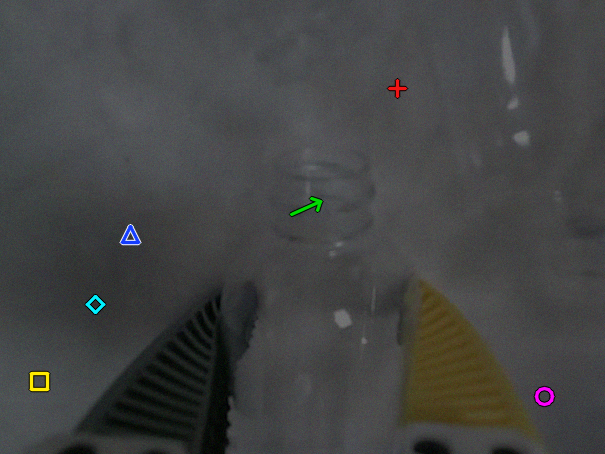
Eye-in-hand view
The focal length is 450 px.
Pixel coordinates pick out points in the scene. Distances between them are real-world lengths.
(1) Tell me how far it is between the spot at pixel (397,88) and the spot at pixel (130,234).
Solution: ~3.1 inches
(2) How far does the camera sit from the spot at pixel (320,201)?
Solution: ~5.3 inches
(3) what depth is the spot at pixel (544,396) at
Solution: ~5.8 inches
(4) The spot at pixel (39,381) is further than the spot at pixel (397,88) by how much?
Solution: ~1.3 inches
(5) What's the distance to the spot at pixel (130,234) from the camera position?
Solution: ~4.9 inches
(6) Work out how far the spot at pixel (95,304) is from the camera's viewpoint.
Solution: ~5.2 inches
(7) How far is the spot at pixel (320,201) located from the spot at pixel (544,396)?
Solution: ~3.8 inches
